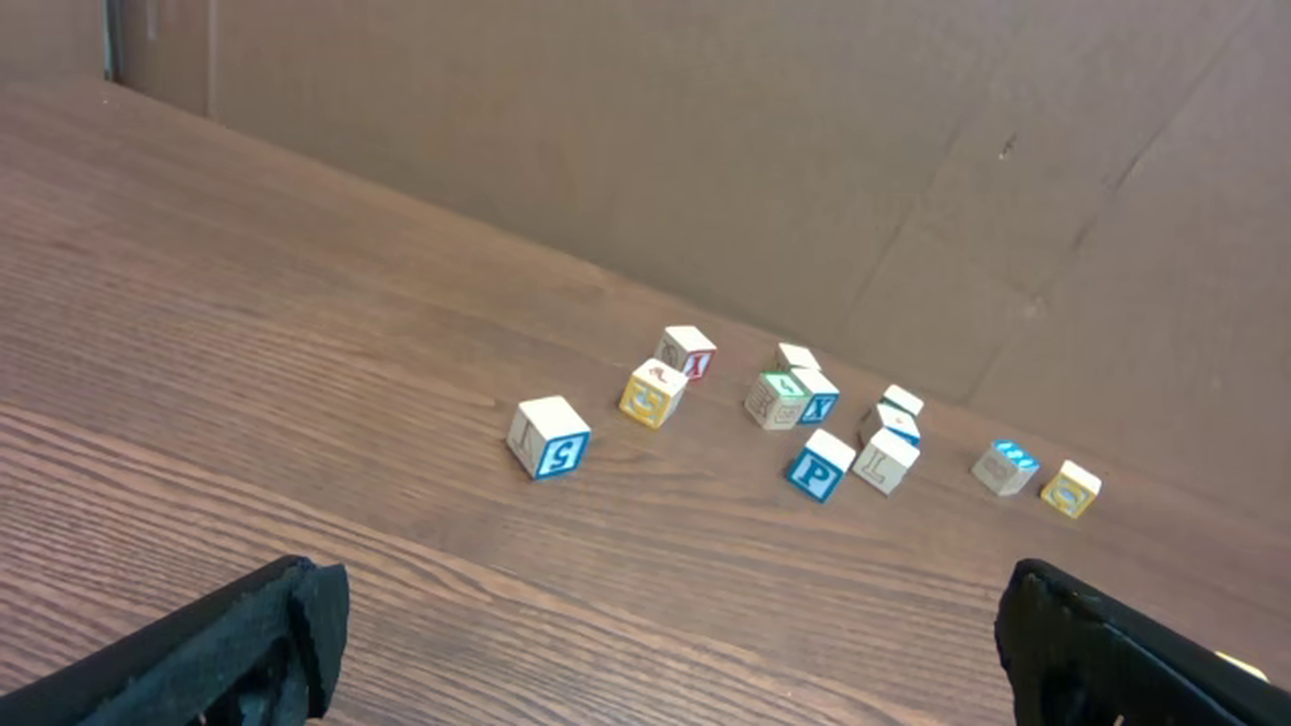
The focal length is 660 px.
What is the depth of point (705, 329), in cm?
58.5
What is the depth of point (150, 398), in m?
0.307
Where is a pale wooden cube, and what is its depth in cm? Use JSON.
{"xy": [549, 436], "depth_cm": 34.0}
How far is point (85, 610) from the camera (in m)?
0.223
